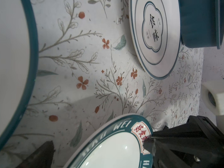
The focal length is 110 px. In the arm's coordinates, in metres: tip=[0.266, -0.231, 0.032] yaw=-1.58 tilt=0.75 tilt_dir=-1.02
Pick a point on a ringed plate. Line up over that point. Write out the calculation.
Ringed plate: at (155, 34)
Going straight down, the gripper lands at: (83, 132)
Offset right in the picture ≈ 0.145 m
Offset up in the picture ≈ 0.130 m
Picture right, in the arm's axes = (cos(yaw), sin(yaw)) = (cos(-1.58), sin(-1.58)) = (-0.009, -1.000)
Picture up, in the arm's axes = (-sin(yaw), cos(yaw)) = (1.000, -0.009)
Move = offset right · picture right + offset up · picture up = 0.145 · (-0.009, -1.000) + 0.130 · (1.000, -0.009) = (0.129, -0.146) m
Target = tip + move = (0.266, -0.231) + (0.129, -0.146) = (0.395, -0.377) m
Distance to move = √(0.129² + (-0.146)²) = 0.195 m
Already lined up (within 0.02 m)? 0.195 ≥ 0.02, so no
